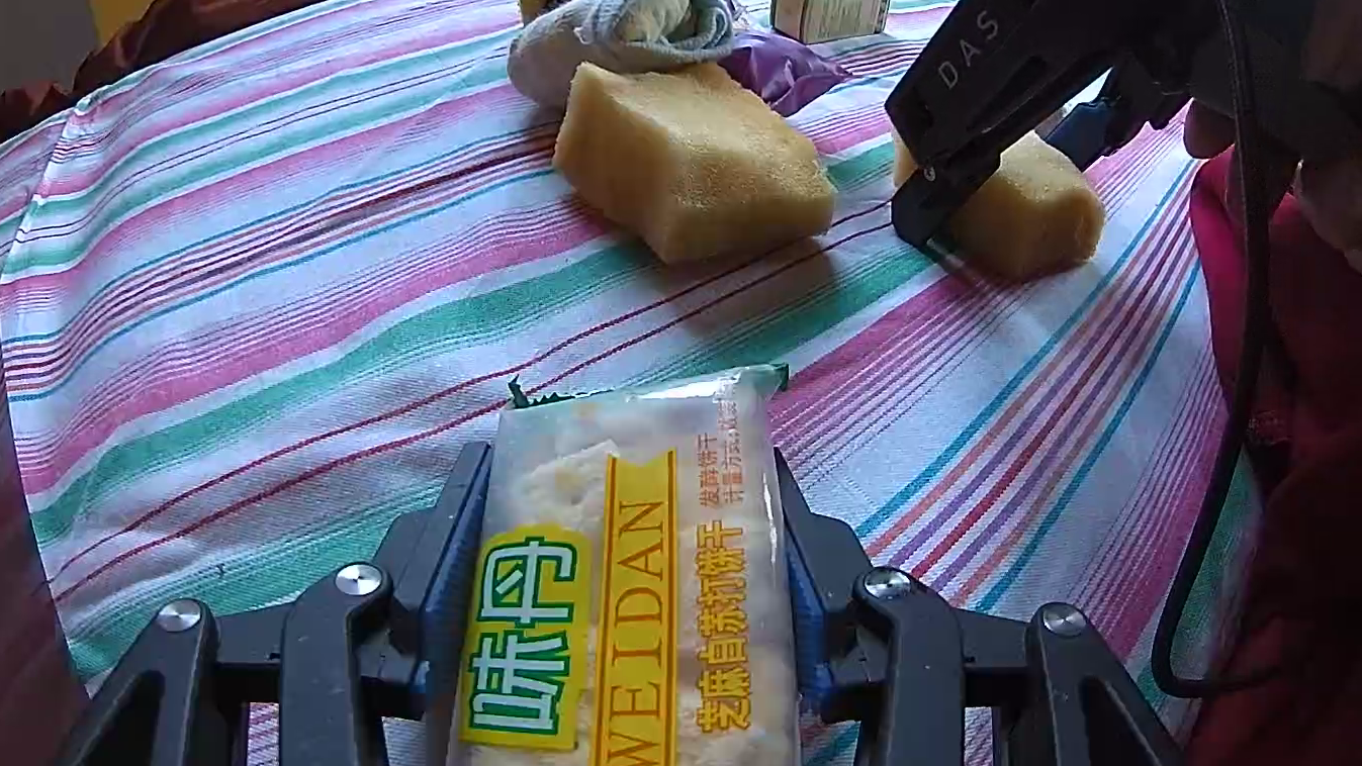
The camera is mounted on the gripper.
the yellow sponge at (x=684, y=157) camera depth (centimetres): 15
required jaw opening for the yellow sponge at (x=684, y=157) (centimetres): 8
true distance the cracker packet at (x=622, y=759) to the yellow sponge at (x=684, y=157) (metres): 0.13
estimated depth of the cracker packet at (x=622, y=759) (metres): 0.06
